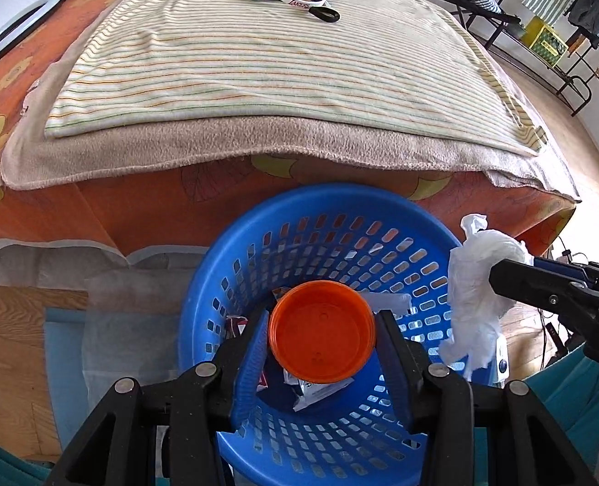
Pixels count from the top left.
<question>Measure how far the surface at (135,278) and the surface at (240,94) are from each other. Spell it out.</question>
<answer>thirty-seven centimetres</answer>
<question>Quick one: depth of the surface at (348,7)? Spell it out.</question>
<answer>twenty-seven centimetres</answer>
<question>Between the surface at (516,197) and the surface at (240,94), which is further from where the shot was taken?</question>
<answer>the surface at (516,197)</answer>
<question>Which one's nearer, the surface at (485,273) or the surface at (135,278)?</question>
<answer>the surface at (485,273)</answer>
